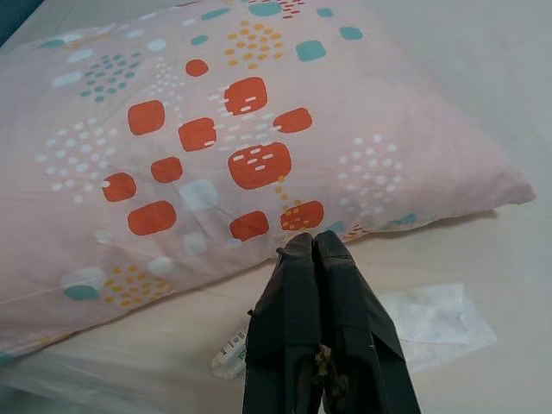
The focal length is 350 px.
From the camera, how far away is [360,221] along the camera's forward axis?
0.982 ft

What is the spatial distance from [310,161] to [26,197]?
21.3 cm

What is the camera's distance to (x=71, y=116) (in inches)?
10.81

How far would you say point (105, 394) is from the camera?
1.120ft

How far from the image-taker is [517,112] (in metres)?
0.440

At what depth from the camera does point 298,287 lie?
7.4 centimetres

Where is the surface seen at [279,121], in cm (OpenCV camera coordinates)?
(0.1, -6.4, 27.3)

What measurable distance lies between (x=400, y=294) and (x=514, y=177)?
0.142 metres

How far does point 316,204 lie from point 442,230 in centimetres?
15.8

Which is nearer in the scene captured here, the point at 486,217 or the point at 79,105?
the point at 79,105

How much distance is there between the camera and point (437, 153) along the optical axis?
28.5 centimetres

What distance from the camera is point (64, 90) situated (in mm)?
289

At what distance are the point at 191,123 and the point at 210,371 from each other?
0.212m

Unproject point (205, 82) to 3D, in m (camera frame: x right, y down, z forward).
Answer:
(-0.059, -0.099, 0.286)

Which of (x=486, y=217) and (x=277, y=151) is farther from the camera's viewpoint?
(x=486, y=217)

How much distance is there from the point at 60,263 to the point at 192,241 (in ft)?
0.329

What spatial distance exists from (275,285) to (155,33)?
0.326 meters

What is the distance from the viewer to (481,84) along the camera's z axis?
476mm

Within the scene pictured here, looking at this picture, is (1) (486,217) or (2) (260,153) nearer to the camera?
(2) (260,153)

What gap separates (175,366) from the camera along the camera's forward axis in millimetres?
309

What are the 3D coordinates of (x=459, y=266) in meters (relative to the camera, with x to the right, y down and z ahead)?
(0.172, 0.060, 0.332)
